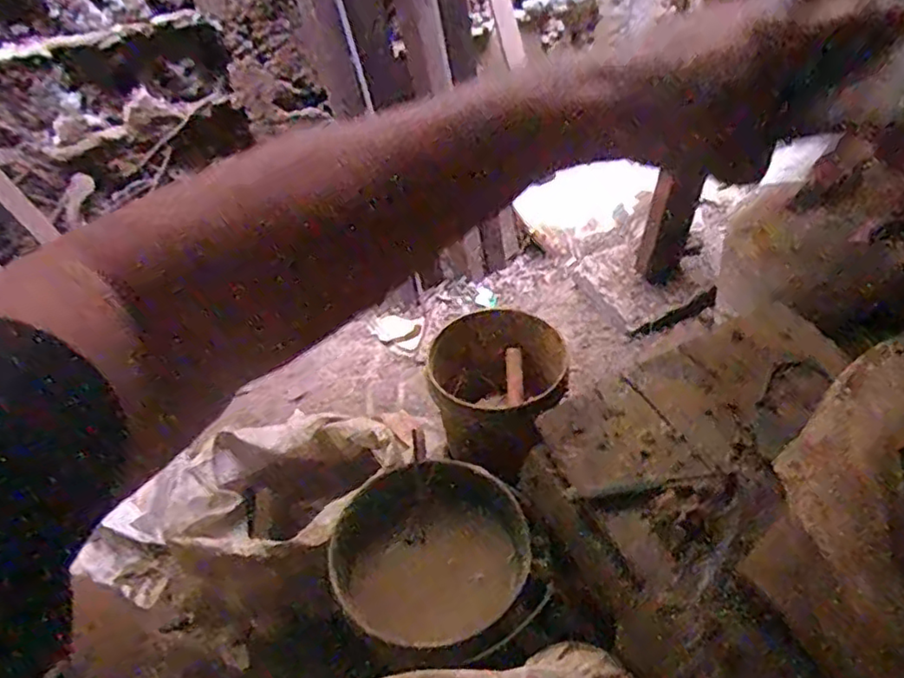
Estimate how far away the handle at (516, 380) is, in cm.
98.2
